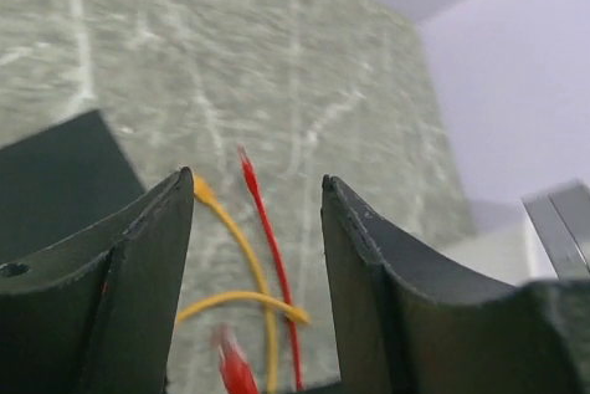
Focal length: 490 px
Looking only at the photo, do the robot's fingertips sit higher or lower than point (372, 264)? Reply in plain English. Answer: The robot's fingertips are higher in the photo.
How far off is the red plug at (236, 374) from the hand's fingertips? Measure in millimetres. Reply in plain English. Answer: 103 millimeters away.
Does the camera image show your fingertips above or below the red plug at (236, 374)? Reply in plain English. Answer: The fingertips appear above the red plug at (236, 374) in the camera image.
